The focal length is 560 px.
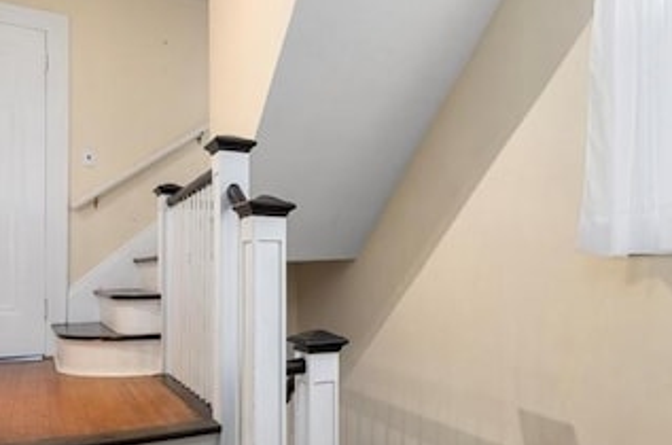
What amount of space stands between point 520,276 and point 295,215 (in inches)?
46.3

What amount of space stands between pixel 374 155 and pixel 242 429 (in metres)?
1.49

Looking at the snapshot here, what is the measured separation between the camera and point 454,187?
2.52 meters

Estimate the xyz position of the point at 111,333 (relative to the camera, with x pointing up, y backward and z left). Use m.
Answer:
(-0.60, -2.95, 1.19)

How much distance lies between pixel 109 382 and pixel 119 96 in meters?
1.96

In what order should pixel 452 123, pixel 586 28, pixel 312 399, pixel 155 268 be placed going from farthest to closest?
pixel 155 268, pixel 452 123, pixel 586 28, pixel 312 399

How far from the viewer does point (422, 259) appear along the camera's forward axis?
2.71m

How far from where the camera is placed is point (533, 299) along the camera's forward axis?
2080mm

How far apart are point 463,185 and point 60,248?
2455mm

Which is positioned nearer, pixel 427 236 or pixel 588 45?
pixel 588 45

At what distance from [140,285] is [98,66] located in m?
1.40

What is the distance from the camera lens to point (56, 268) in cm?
341

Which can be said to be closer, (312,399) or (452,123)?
(312,399)

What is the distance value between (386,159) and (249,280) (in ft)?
4.47

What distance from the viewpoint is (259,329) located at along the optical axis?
61.5 inches

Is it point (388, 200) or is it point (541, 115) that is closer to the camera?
point (541, 115)

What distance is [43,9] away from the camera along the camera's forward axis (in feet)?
11.6

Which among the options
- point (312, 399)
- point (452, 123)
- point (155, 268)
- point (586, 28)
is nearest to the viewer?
point (312, 399)

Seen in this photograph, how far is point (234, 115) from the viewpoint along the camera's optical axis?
2677mm

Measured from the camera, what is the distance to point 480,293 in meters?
2.33

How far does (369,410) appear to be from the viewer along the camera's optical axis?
305 cm

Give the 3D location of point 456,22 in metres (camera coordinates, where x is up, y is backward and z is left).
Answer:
(0.79, -2.35, -0.49)

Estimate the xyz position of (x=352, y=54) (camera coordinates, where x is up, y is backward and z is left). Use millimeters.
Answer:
(657, -2312, -67)
